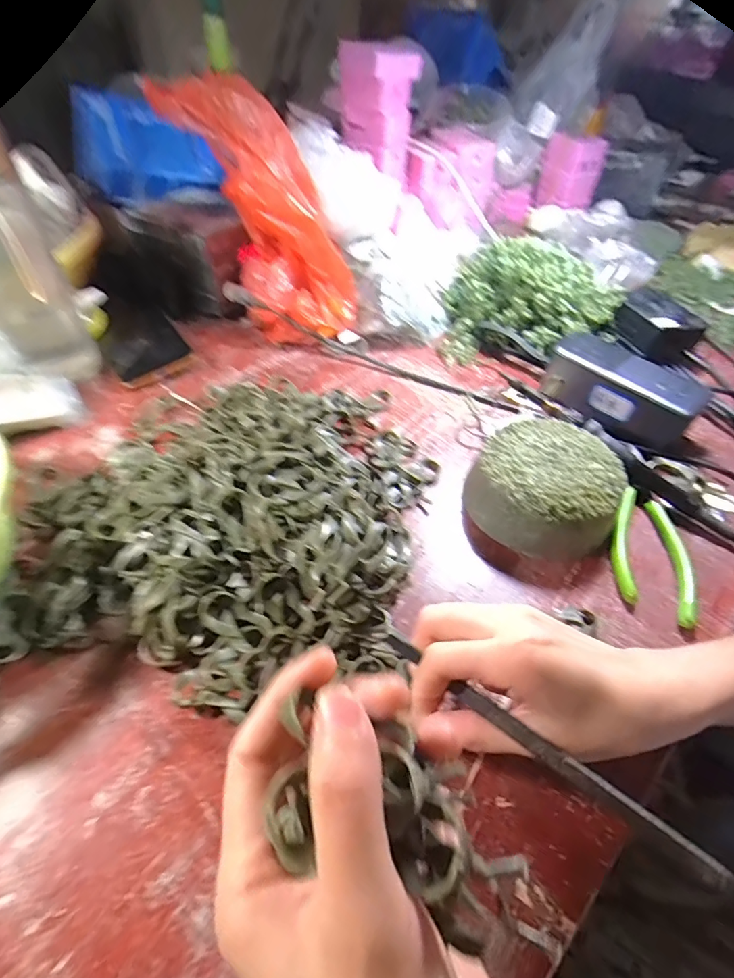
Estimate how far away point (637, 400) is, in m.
0.41
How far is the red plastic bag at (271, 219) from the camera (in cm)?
45.0
